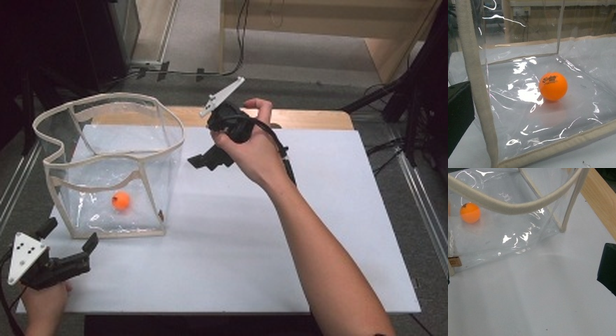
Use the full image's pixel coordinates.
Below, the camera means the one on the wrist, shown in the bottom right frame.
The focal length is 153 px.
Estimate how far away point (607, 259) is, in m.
0.08
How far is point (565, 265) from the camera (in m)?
0.29
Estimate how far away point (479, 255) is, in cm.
30.2
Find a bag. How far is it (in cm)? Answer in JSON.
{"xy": [504, 234], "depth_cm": 32.1}
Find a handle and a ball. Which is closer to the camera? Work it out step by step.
Handle: pixel (504, 205), depth ≈ 10.5 cm
Ball: pixel (470, 213), depth ≈ 32.5 cm
Depths: 10.5 < 32.5
Closer: handle
